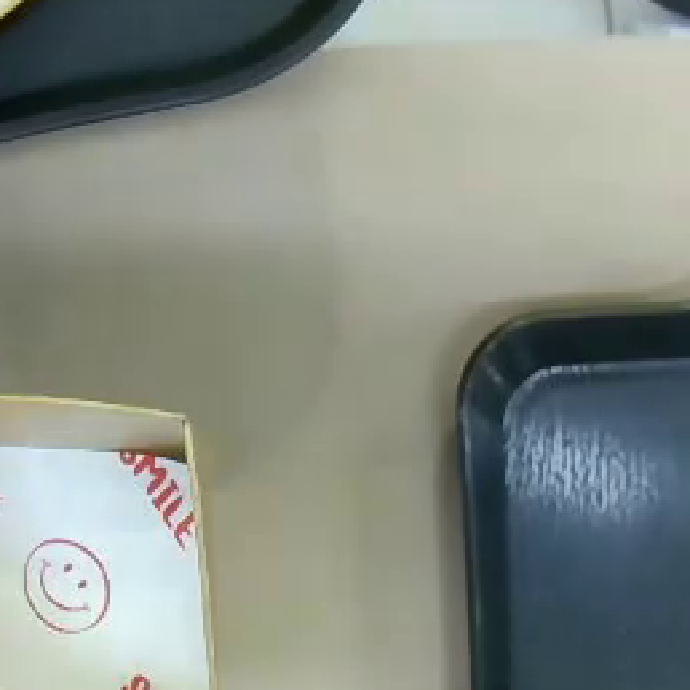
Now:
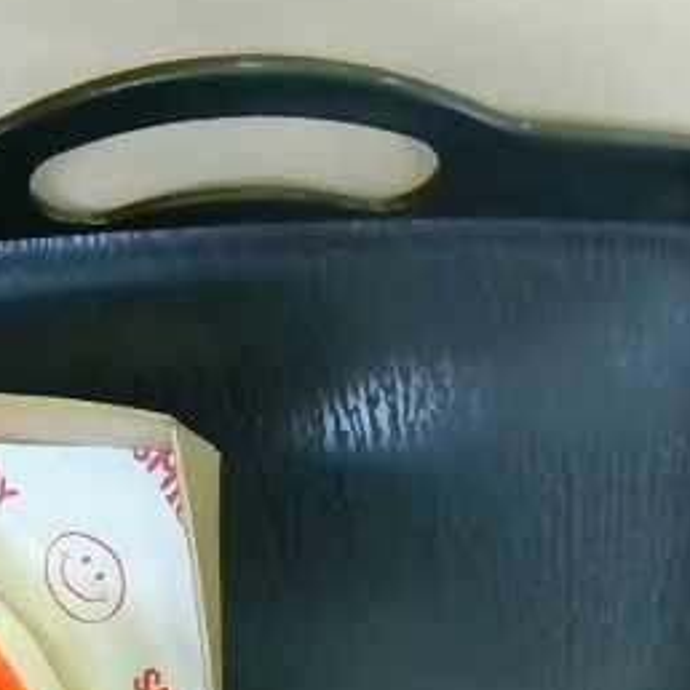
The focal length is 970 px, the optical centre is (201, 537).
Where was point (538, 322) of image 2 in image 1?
out of view
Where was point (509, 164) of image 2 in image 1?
out of view
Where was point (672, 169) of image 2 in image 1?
out of view
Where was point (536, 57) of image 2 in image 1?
out of view
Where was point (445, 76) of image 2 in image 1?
out of view
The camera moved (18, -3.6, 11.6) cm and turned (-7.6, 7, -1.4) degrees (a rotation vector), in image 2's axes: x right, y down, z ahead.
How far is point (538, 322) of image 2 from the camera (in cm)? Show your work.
In image 1: out of view, so can't triangulate
Estimated depth ≈ 21.2 cm
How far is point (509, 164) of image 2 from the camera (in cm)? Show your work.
In image 1: out of view, so can't triangulate
Estimated depth ≈ 18.7 cm
